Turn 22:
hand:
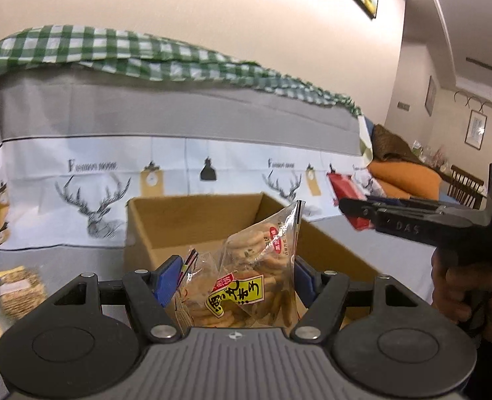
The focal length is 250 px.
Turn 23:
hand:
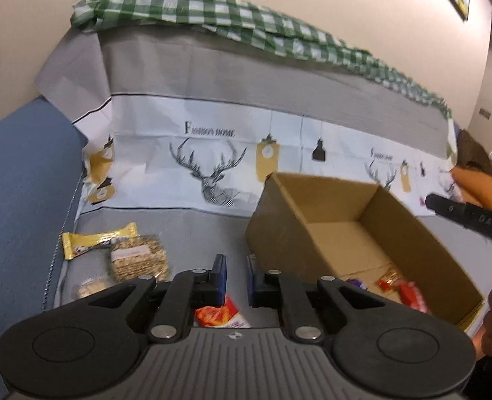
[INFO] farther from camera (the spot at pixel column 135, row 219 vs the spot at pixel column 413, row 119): the spot at pixel column 413, row 119
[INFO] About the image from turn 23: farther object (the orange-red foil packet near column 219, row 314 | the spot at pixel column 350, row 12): the spot at pixel column 350, row 12
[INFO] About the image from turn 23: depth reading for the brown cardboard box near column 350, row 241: 45.3 centimetres
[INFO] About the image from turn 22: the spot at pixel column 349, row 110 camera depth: 116.5 centimetres
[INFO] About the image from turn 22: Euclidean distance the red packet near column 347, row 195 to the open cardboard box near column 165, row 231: 29.9 centimetres
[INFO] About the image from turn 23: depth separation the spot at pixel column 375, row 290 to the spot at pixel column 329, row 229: 11.3 centimetres
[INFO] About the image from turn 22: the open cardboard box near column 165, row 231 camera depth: 40.7 centimetres
